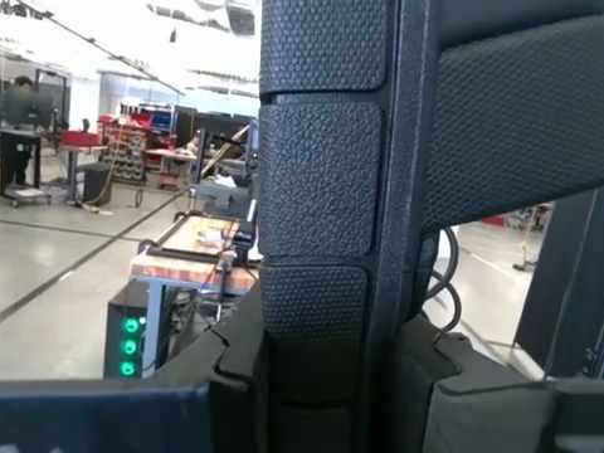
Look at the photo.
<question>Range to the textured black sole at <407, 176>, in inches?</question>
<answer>approximately 2.8 in</answer>
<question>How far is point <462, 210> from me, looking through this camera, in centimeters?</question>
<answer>approximately 7.3 cm</answer>
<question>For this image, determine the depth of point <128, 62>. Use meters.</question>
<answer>approximately 4.902 m</answer>
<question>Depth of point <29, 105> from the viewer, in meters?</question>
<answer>approximately 4.809 m</answer>
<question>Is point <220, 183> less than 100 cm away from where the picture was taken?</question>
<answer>no</answer>
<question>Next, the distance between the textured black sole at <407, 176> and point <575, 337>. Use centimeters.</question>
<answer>approximately 308.0 cm</answer>
